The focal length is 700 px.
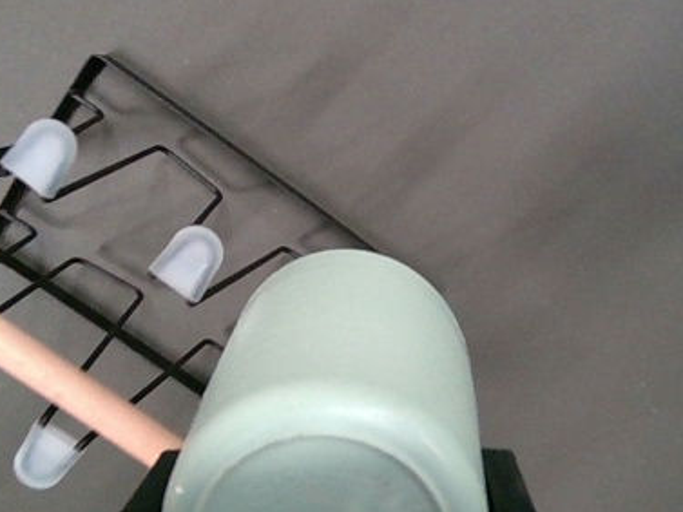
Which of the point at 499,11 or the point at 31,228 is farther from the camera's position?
the point at 31,228

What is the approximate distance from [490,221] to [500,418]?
0.12 m

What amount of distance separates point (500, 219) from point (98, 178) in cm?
22.8

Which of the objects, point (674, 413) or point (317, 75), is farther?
point (674, 413)

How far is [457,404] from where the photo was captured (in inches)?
5.21

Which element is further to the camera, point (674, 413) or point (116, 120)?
point (674, 413)

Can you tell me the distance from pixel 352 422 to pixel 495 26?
12.21 inches

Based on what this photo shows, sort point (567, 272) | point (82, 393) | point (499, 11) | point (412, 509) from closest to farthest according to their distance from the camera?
point (412, 509) < point (82, 393) < point (499, 11) < point (567, 272)

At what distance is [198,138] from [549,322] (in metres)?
0.23

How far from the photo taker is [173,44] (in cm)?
37.9

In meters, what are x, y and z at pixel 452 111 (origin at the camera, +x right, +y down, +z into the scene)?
(0.061, -0.080, 0.383)

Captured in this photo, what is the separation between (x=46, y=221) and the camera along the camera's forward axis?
1.325ft

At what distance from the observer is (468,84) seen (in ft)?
1.24

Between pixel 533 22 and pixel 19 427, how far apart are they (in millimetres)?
385

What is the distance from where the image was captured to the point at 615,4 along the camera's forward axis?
1.203 feet

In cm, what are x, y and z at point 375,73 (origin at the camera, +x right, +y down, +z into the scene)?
(1.9, -10.0, 37.9)

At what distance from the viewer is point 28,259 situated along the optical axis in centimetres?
40.9

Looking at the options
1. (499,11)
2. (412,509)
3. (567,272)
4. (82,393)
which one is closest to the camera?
(412,509)

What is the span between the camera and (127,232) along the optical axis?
0.40m

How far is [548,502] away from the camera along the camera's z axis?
0.44 m

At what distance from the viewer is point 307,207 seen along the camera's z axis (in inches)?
15.66

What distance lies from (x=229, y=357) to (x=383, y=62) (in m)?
0.27

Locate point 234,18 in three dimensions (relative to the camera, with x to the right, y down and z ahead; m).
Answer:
(-0.057, -0.127, 0.374)
